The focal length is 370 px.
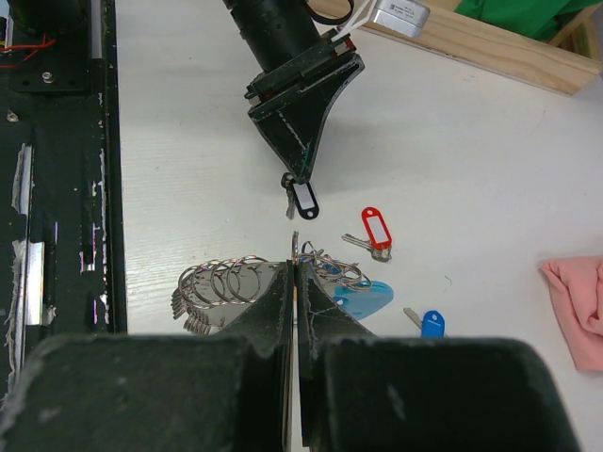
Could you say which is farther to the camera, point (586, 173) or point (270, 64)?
point (586, 173)

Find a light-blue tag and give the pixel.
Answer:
(363, 299)

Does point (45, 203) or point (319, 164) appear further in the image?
point (319, 164)

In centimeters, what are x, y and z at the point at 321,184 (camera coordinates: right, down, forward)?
(2.2, -4.5, 38.9)

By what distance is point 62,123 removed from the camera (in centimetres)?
35.3

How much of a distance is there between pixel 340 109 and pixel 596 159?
1.185 feet

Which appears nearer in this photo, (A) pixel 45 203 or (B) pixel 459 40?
(A) pixel 45 203

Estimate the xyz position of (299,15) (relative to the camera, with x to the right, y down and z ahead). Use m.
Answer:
(-0.002, -0.164, 0.283)

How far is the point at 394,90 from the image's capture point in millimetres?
464

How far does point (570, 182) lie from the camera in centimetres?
46.6

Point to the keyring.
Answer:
[228,283]

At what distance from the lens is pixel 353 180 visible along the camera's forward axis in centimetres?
39.9

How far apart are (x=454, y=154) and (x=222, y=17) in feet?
1.089

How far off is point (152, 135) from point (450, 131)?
35.0 cm

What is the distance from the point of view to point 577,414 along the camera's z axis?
0.344m

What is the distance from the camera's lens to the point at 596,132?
51.5cm

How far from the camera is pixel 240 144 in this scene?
38.8cm

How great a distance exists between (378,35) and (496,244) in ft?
1.041

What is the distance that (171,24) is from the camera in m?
0.432
